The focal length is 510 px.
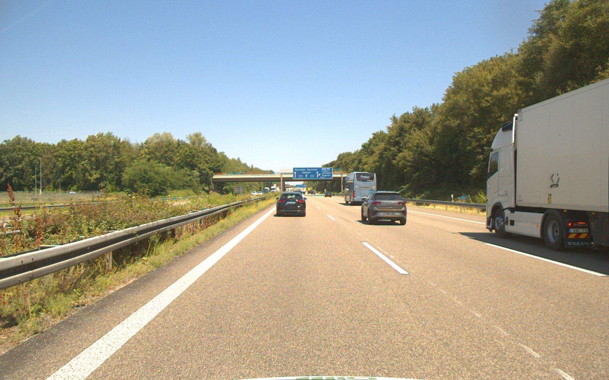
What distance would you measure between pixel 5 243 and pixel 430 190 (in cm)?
6056

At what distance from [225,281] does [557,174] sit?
31.9ft

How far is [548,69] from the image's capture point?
117 ft

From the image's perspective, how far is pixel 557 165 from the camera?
1373 cm

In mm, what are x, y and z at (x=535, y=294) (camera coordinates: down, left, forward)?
(1552, -3417, 7757)

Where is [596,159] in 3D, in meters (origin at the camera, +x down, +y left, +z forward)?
(-0.61, -6.71, 11.98)

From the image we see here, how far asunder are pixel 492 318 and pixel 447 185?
5785 centimetres

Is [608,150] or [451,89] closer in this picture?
[608,150]

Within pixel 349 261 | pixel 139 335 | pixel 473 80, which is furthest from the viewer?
pixel 473 80

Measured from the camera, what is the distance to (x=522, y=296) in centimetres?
766

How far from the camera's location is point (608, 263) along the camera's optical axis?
450 inches

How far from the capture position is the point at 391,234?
61.1 ft

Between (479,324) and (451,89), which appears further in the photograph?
(451,89)

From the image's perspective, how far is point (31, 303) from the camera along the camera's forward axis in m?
6.49

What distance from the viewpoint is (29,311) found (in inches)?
221

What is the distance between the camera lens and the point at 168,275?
30.2 ft

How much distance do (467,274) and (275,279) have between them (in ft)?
12.1

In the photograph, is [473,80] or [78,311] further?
[473,80]

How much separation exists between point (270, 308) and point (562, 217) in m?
10.1

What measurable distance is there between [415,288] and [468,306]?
4.38 feet

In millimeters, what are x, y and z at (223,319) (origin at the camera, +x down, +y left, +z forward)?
(1522, 1033, 6132)

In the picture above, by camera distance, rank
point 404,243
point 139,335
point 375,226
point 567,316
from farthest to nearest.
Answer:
point 375,226 → point 404,243 → point 567,316 → point 139,335

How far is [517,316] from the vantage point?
20.9 feet
